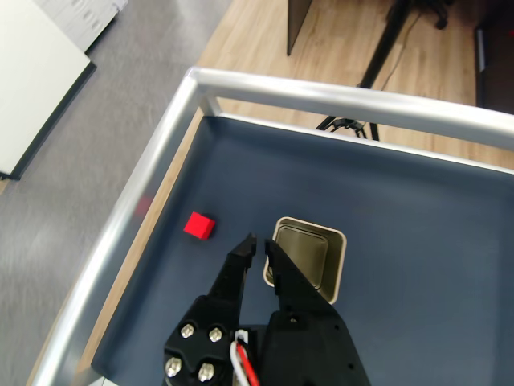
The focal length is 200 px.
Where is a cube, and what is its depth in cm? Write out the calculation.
Position in the image: (199, 225)
Edges: (188, 220), (211, 232)
Span in pixels = √((211 - 188)² + (232 - 220)²) = 26 px
Physical span ≈ 3.7 cm
Depth = focal length × physical span / span in pixels = 200 × 3.7 / 26 = 28.5 cm
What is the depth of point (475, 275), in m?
0.24
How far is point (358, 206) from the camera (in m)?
0.28
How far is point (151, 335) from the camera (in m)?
0.27
